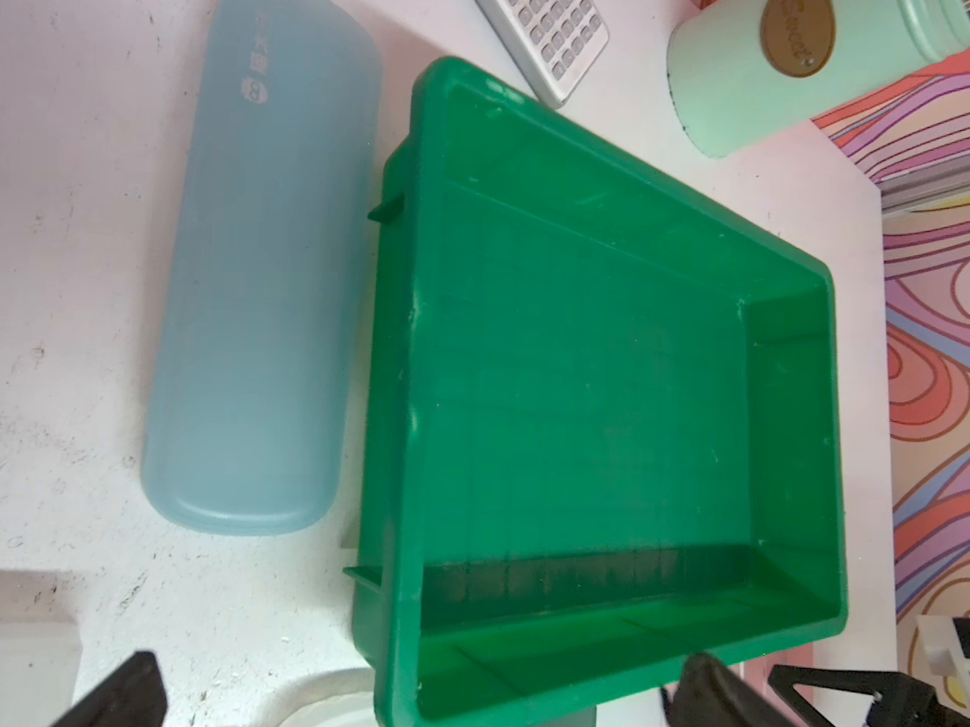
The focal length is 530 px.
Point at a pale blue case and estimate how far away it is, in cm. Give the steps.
Position in the image: (260, 265)
Edge pixels: (175, 241), (366, 265)
Apparent size = √((366 − 175)² + (265 − 241)²) = 193 px
True size ≈ 7.6 cm
Depth = focal length × true size ÷ apparent size = 530 × 7.6 ÷ 193 = 20.9 cm
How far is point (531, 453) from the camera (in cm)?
29.6
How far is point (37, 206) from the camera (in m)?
0.184
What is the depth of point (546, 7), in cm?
31.7
